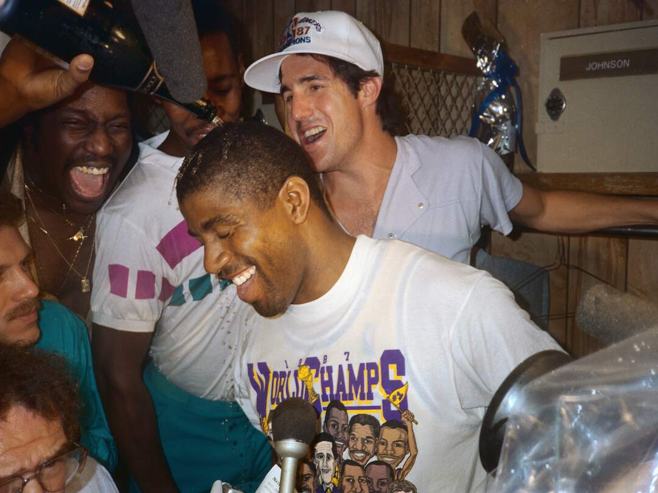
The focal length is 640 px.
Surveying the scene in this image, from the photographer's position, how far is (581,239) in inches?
67.1

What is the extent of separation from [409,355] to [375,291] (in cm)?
11

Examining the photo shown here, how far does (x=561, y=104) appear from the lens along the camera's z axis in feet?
5.15

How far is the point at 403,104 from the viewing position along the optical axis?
1525mm

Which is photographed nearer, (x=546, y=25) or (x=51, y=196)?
(x=51, y=196)

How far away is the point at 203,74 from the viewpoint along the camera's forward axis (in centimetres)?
105

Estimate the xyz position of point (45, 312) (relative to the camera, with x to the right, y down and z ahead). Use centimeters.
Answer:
(-42, 10, 94)

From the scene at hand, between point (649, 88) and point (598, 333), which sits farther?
point (649, 88)

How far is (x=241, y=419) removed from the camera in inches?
46.5

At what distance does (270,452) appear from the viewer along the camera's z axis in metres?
1.21

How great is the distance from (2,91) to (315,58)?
56cm

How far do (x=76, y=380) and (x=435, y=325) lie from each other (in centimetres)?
55

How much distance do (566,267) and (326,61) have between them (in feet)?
3.04

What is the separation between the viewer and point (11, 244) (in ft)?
2.88

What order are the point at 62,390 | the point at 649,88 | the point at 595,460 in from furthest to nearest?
1. the point at 649,88
2. the point at 62,390
3. the point at 595,460

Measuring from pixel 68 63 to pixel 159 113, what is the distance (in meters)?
0.18

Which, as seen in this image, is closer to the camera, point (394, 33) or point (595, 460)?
point (595, 460)

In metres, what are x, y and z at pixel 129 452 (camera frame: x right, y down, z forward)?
(-0.33, 0.34, 1.06)

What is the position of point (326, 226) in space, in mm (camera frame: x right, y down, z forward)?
(-5, -32, 1042)

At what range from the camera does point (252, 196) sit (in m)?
0.97

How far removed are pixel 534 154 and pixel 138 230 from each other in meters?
1.10

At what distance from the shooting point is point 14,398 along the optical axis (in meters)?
0.76

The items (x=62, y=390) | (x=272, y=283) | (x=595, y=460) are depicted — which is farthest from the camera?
(x=272, y=283)
